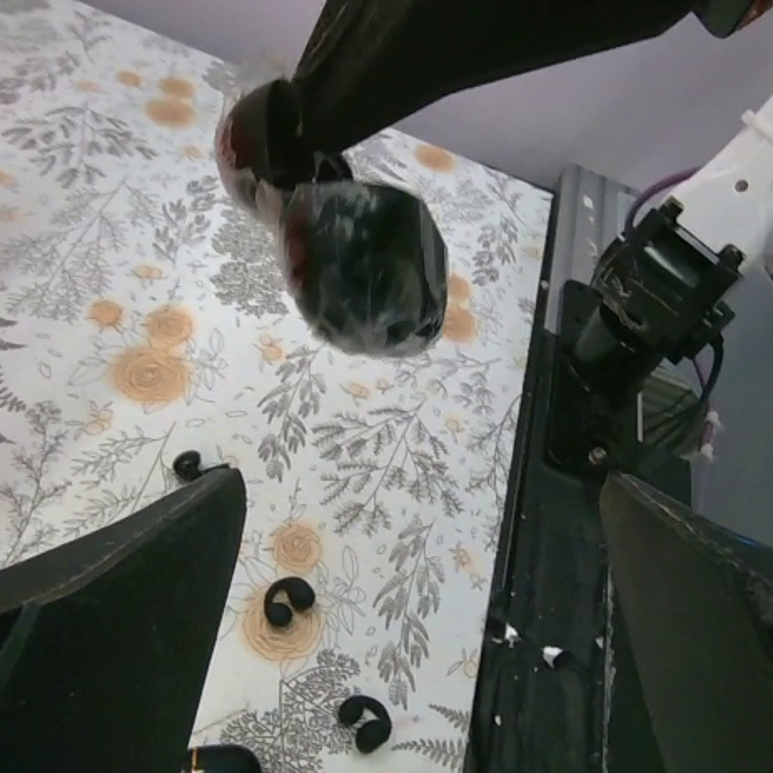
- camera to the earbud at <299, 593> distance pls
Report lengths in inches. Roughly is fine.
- From the viewpoint of this photo, the earbud at <299, 593> is 13 inches away.
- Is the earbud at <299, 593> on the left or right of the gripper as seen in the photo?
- With respect to the fingers, the earbud at <299, 593> is located on the left.
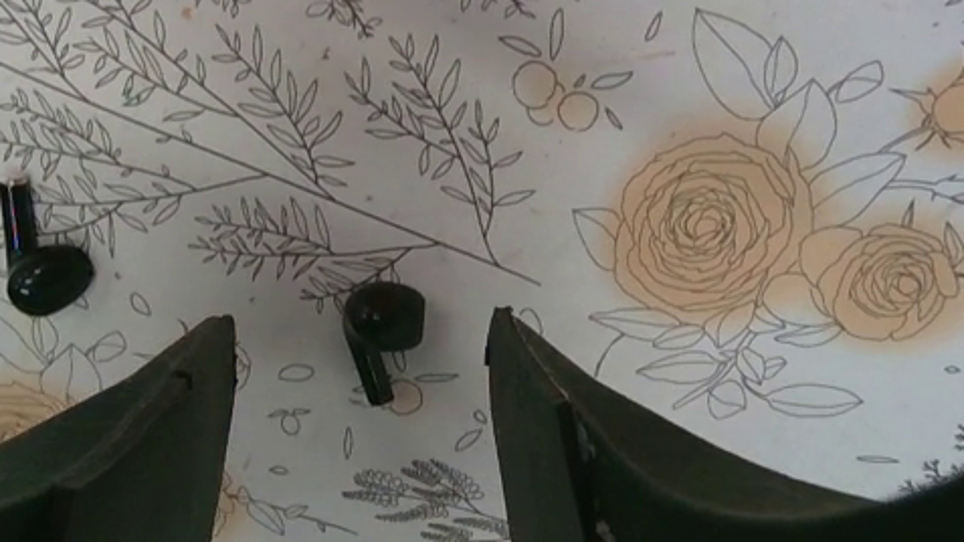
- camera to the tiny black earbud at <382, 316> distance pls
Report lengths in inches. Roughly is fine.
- From the viewpoint of this photo, the tiny black earbud at <382, 316> is 7 inches away.
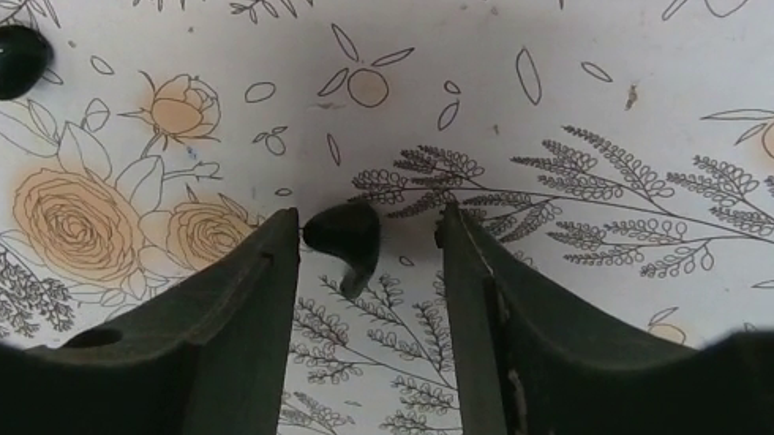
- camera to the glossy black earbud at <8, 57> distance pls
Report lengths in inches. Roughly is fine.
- From the viewpoint of this photo, the glossy black earbud at <8, 57> is 6 inches away.
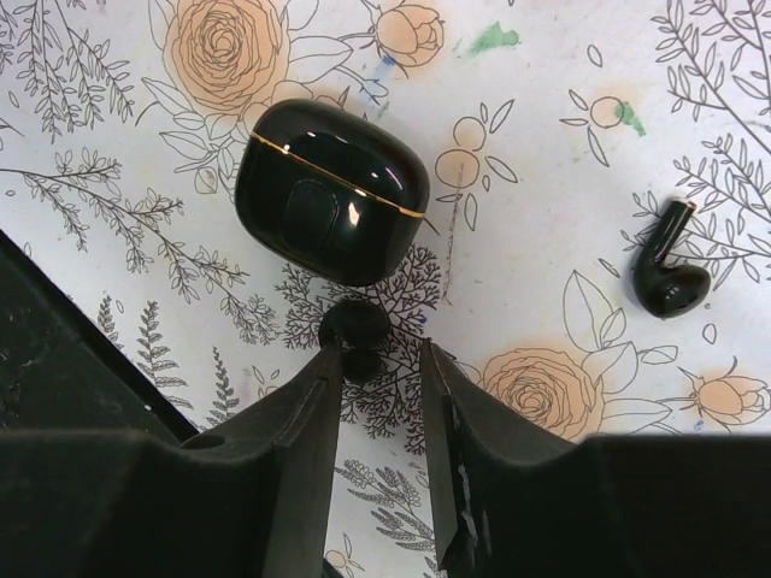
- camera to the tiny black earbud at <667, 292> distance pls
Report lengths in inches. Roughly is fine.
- From the viewpoint of this photo, the tiny black earbud at <667, 292> is 5 inches away.
